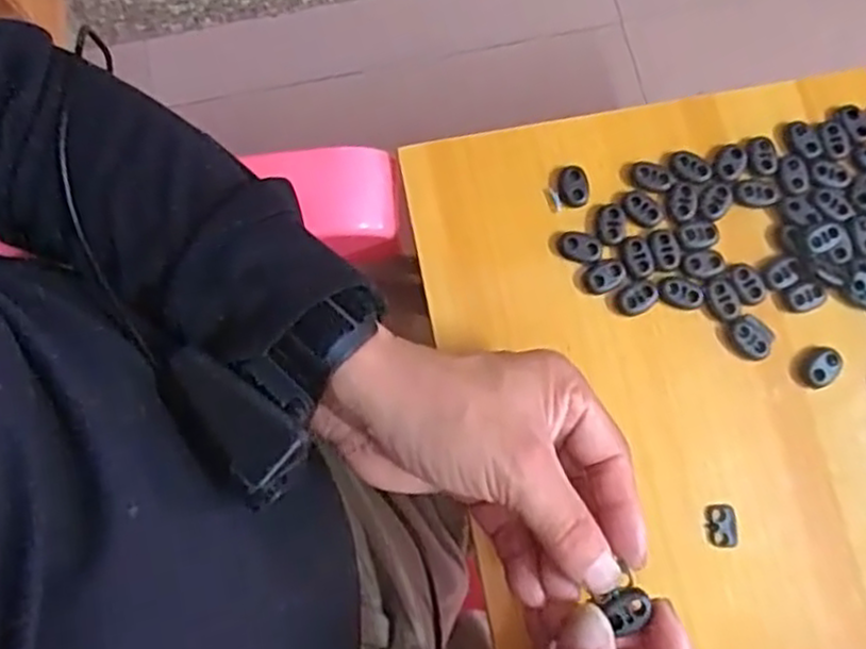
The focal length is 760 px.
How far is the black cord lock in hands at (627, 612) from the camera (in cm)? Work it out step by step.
Endpoints: (612, 589), (639, 633)
Real size ≈ 2.0 cm
Size in the image = √((639 - 612)² + (633 - 589)²) = 52 px
Distance = focal length × real size / size in the image = 760 × 2.0 / 52 = 29.2 cm
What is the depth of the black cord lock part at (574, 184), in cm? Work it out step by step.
Endpoints: (572, 165), (572, 209)
Real size ≈ 2.3 cm
Size in the image = 209 - 165 = 44 px
Distance = focal length × real size / size in the image = 760 × 2.3 / 44 = 39.7 cm
